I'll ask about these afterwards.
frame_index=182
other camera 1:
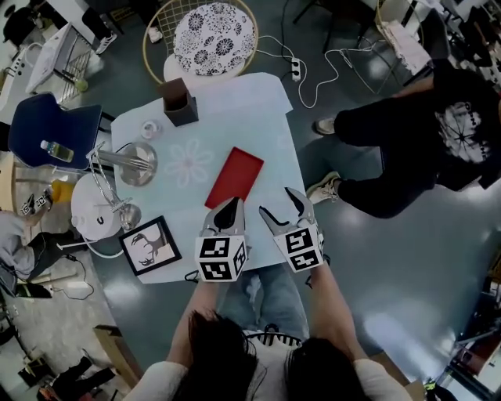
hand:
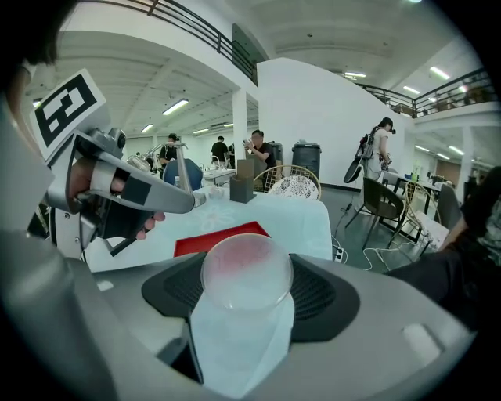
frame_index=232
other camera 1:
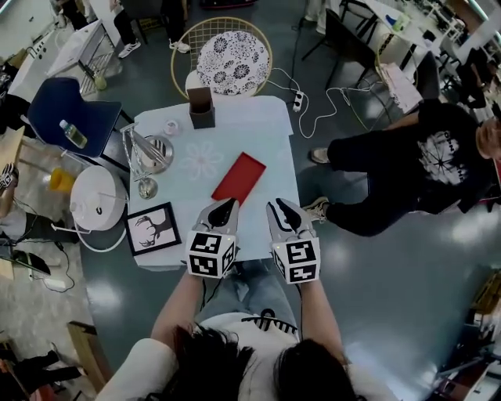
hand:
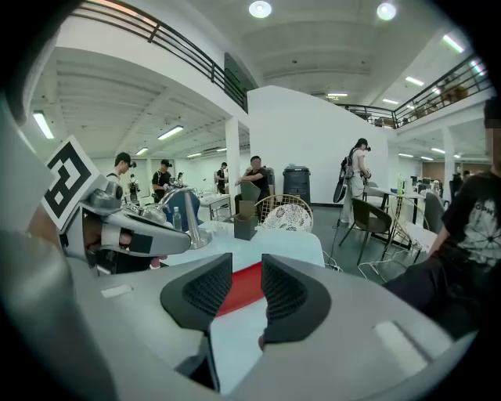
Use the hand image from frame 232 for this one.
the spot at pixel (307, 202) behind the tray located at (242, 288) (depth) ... 2.06 m
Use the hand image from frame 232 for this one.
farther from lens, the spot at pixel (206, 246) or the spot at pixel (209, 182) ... The spot at pixel (209, 182)
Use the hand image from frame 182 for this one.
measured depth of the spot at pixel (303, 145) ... 2.01 m
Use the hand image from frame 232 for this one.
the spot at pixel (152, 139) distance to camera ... 3.24 m
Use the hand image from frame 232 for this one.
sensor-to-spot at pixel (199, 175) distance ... 4.96 m
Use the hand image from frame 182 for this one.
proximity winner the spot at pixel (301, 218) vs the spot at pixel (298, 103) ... The spot at pixel (301, 218)
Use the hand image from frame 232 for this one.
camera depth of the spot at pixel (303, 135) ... 2.61 m
